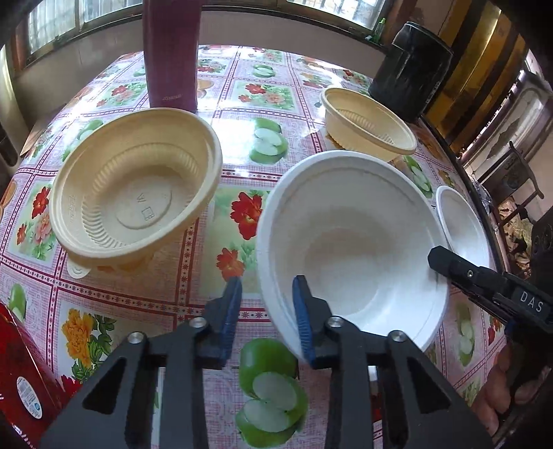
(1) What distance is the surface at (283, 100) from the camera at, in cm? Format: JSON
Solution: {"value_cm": 28.8}
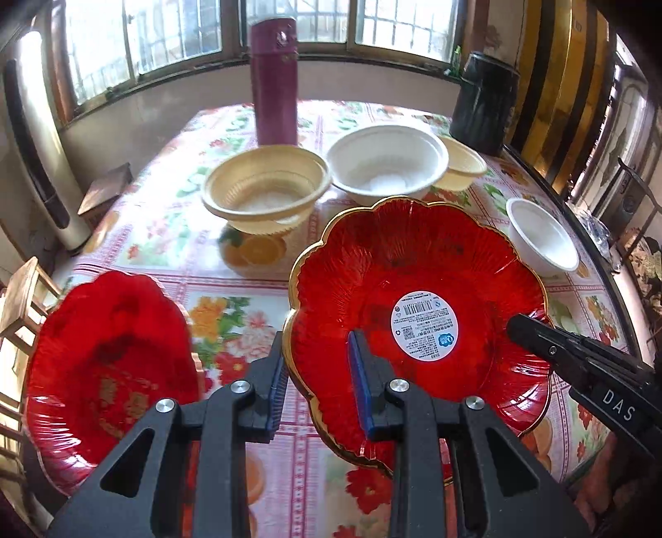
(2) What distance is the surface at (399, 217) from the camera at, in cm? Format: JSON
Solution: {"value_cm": 15.5}
